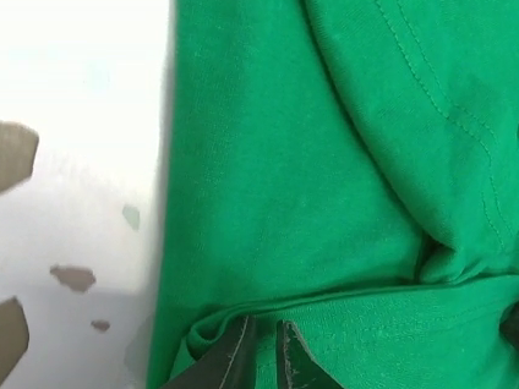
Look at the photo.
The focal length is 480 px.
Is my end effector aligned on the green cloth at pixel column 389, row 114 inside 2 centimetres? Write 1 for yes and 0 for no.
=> 0
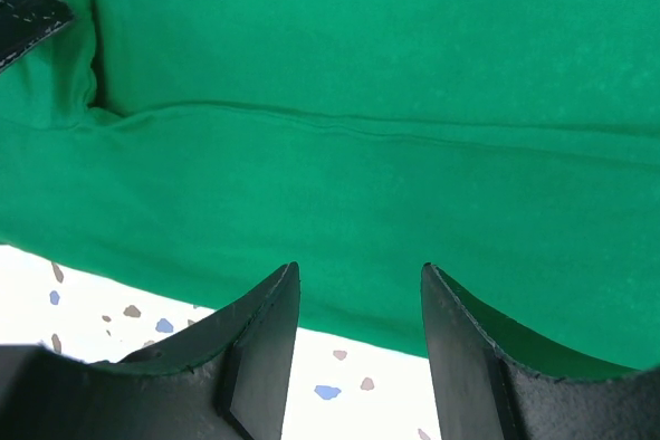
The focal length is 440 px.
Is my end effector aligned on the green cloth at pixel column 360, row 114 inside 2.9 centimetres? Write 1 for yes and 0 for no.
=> 1
